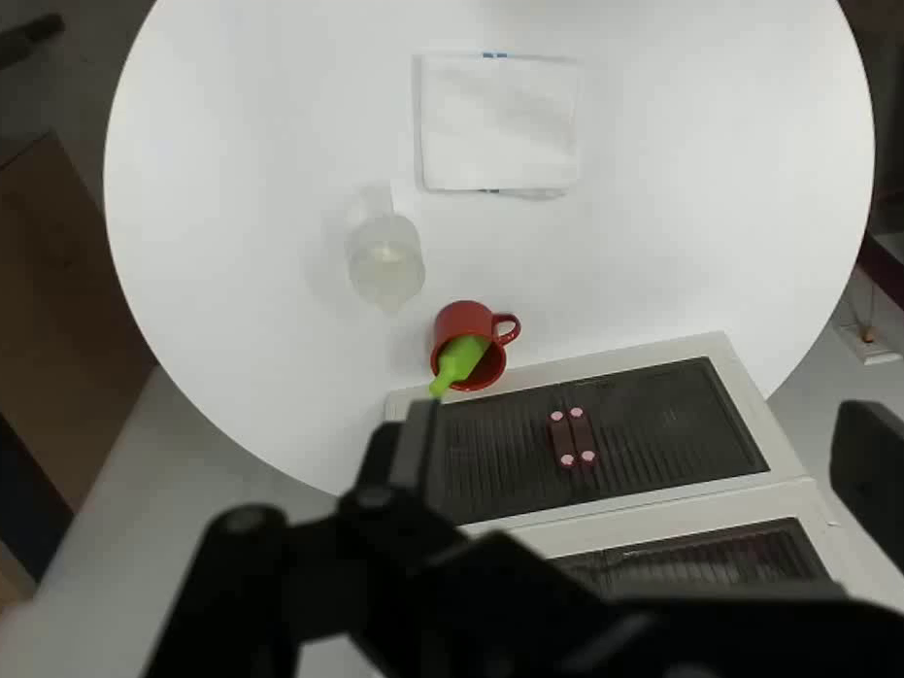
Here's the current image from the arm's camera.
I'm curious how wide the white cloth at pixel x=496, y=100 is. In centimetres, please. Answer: 17.3 centimetres
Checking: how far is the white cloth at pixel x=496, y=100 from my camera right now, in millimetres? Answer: 782 millimetres
